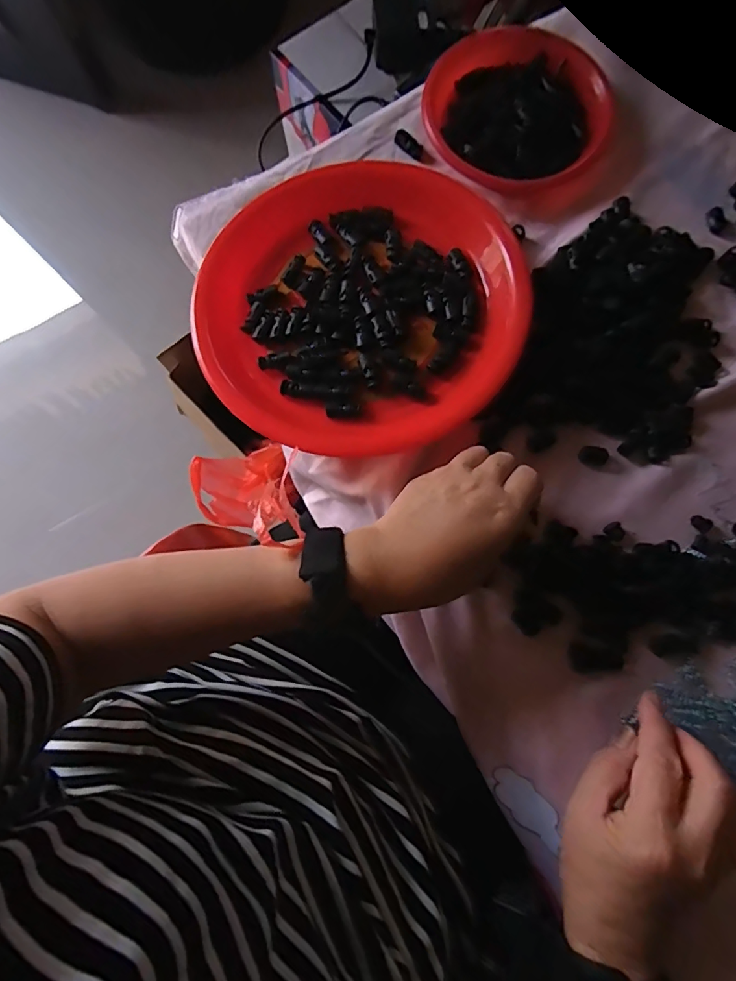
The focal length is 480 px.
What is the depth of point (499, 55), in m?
0.41
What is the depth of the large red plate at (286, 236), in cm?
39.3
